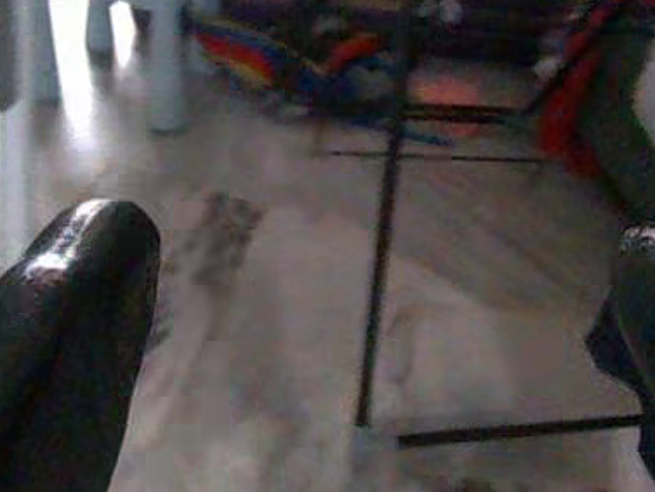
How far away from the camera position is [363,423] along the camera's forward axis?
84.6 centimetres

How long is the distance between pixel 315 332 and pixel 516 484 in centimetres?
33.1

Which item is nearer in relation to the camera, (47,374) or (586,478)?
(47,374)

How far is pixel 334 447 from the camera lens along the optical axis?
89.4 centimetres

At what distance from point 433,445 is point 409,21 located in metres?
0.51

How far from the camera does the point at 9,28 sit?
37.2 cm

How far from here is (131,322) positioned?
90mm

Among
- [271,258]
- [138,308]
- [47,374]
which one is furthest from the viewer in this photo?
[271,258]

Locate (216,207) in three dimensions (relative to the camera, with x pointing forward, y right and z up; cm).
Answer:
(117.9, -18.3, 6.4)

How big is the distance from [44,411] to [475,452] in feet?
3.01

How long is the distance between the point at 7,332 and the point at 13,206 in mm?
385

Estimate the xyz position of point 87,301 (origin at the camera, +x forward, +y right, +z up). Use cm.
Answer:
(7.6, -2.5, -0.6)

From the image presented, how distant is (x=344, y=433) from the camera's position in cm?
91.2

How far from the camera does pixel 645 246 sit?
91mm

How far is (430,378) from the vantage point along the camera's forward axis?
3.278 ft

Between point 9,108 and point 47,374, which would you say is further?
point 9,108

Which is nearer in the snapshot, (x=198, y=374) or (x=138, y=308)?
(x=138, y=308)

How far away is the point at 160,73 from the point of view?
4.053ft

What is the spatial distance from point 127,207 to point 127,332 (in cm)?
1.6

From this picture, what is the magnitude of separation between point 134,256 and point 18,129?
0.35 m

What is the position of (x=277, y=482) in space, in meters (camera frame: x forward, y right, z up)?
(0.850, -0.058, -0.275)

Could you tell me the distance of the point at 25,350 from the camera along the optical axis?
2.61 inches

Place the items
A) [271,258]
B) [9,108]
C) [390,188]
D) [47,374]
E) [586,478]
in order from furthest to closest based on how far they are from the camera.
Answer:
[271,258], [586,478], [390,188], [9,108], [47,374]
